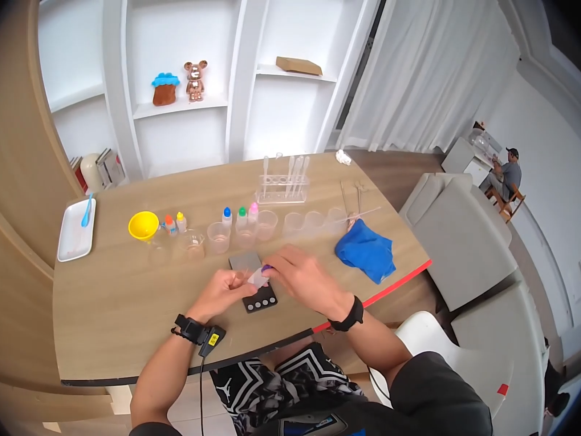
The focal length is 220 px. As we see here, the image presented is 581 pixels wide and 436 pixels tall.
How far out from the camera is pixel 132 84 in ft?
3.181

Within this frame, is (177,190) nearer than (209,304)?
No

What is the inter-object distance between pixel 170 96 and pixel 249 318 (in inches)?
52.21

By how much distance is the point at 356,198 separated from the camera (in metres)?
0.759

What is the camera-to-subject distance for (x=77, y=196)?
0.688 metres

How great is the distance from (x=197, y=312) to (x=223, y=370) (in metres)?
0.264

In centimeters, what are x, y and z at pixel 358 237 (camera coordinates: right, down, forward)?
(19.4, 5.5, 62.1)

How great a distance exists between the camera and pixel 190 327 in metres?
0.336

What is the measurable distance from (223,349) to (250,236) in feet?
0.916

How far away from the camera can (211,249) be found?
504 millimetres

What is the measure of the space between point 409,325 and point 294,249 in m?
0.769

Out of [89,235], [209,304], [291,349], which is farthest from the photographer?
[291,349]

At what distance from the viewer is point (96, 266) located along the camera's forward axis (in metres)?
0.386

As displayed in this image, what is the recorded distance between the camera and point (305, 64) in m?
1.262

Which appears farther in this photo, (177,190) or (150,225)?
(177,190)

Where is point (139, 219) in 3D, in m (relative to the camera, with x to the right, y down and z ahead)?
(-0.292, 0.001, 0.362)

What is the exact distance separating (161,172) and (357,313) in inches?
69.35

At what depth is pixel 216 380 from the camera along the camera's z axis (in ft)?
1.534

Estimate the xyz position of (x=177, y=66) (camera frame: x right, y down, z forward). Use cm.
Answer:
(-71.5, -99.4, 106.6)

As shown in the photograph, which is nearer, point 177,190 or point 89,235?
point 89,235

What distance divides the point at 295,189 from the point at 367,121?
1.682 meters

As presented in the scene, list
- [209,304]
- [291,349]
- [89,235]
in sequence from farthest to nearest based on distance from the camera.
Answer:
1. [291,349]
2. [89,235]
3. [209,304]

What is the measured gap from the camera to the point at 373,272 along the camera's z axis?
55.2cm
